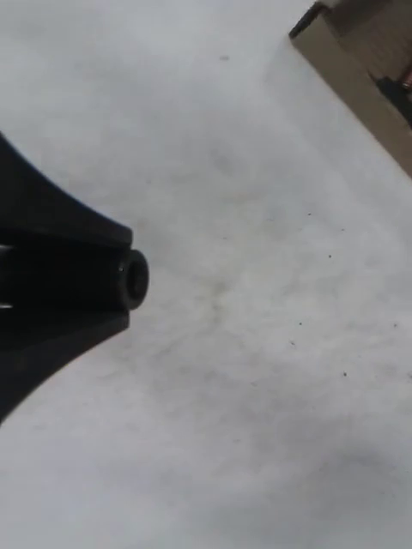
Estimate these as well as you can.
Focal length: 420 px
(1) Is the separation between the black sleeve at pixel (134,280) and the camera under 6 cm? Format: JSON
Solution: {"result": false}
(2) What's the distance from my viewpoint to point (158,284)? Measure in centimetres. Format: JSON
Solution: {"result_cm": 26.5}
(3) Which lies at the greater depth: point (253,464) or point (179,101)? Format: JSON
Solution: {"result": "point (253,464)"}
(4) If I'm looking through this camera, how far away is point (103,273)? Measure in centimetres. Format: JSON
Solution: {"result_cm": 10.3}
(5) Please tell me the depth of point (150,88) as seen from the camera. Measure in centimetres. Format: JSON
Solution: {"result_cm": 24.2}
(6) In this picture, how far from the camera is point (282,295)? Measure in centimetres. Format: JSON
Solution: {"result_cm": 27.9}
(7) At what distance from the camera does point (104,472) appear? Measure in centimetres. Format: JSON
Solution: {"result_cm": 27.9}
